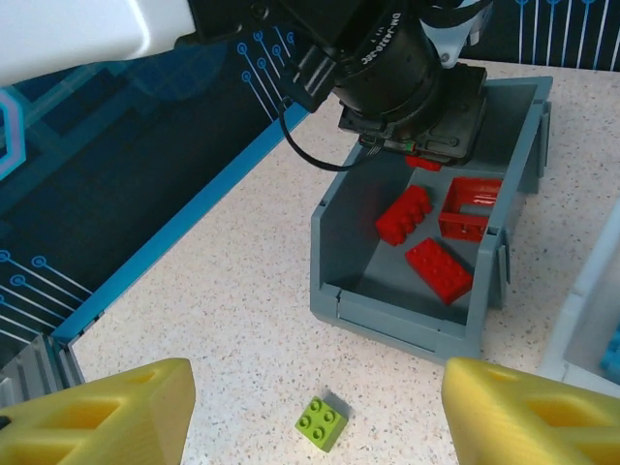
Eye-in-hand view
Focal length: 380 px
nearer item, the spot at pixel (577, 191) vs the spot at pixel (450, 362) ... the spot at pixel (450, 362)
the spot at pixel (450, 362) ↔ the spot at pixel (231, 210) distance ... 51.9 centimetres
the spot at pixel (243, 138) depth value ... 68.2 centimetres
